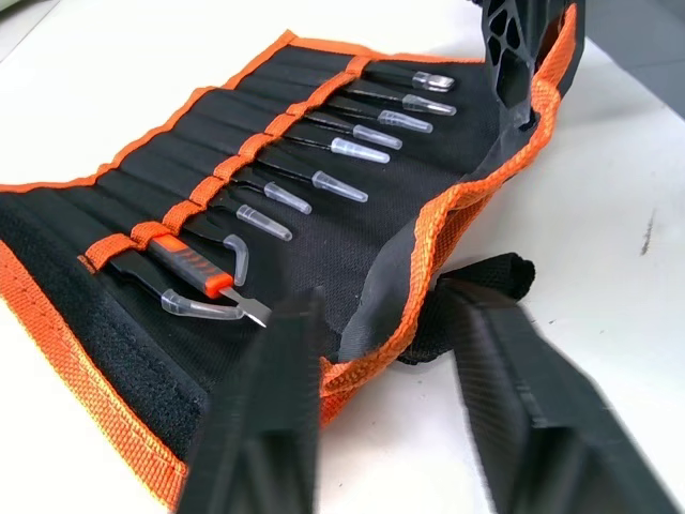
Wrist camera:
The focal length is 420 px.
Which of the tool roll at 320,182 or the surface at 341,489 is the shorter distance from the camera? the surface at 341,489
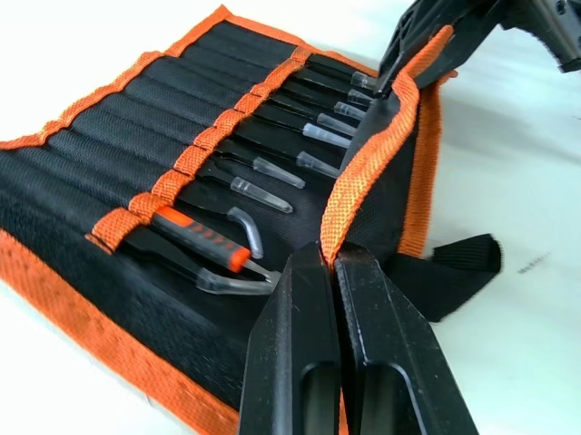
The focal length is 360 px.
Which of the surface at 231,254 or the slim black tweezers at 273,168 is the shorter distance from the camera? the surface at 231,254
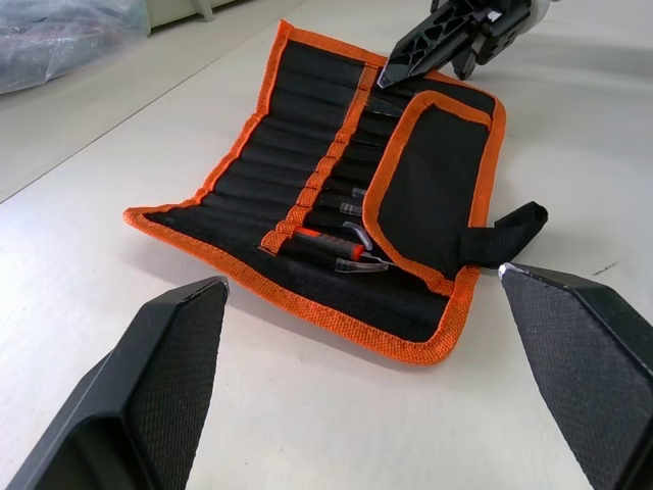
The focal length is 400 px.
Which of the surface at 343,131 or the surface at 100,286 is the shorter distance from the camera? the surface at 100,286
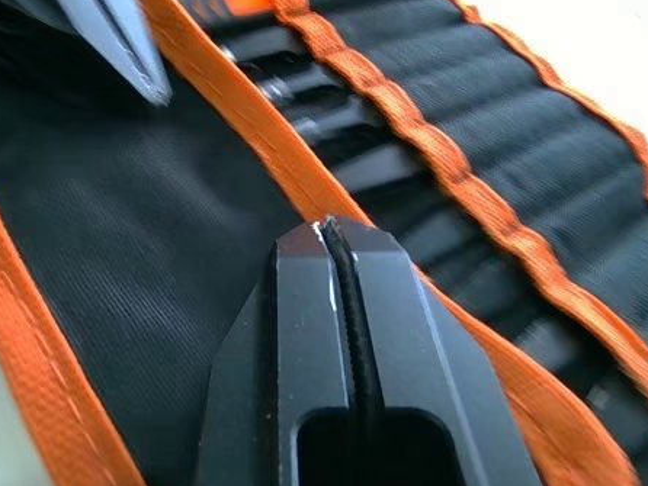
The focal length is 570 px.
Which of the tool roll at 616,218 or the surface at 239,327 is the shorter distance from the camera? the surface at 239,327
